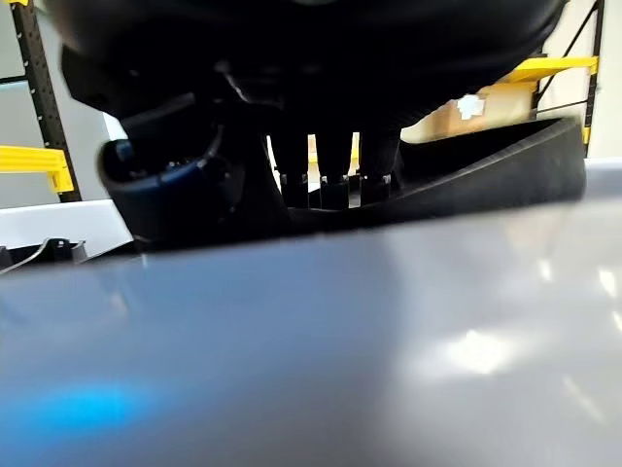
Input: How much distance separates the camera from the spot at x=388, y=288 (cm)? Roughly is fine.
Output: 6 cm.
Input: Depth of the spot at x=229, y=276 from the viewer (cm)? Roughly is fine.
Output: 7 cm.
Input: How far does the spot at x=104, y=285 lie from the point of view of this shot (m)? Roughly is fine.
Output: 0.07 m.
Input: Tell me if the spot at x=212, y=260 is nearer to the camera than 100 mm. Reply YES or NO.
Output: YES.
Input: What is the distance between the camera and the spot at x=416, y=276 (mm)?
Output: 68 mm.
